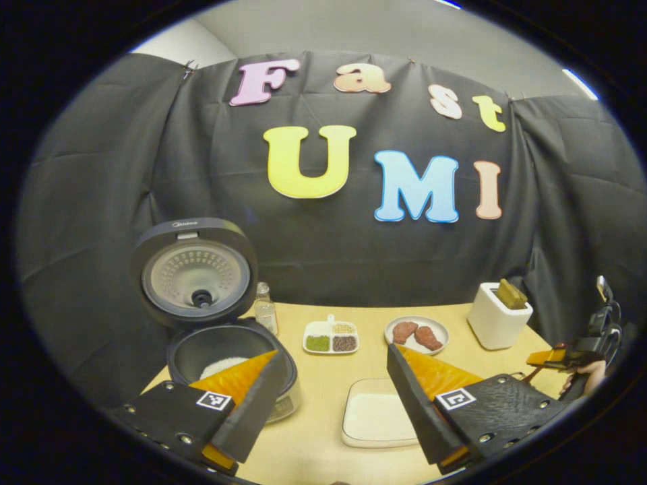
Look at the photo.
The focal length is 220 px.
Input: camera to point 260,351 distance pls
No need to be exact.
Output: The camera is separated from point 260,351 by 40 cm.
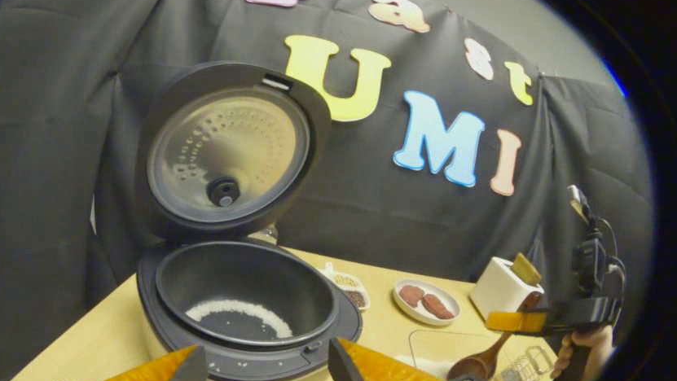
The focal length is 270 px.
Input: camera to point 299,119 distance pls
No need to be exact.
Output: The camera is separated from point 299,119 by 31 cm.
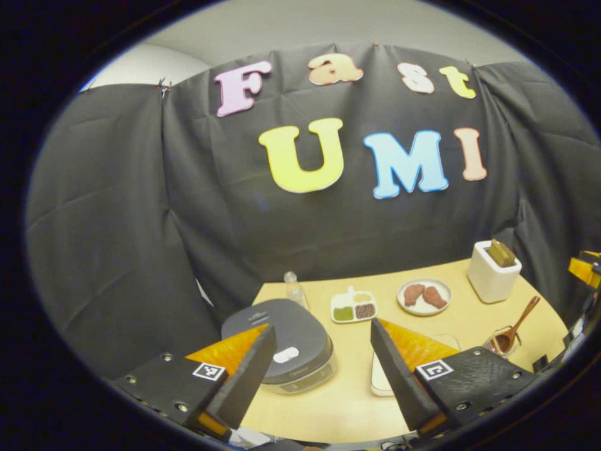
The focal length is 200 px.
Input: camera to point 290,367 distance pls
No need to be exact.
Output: The camera is separated from point 290,367 by 28 cm.
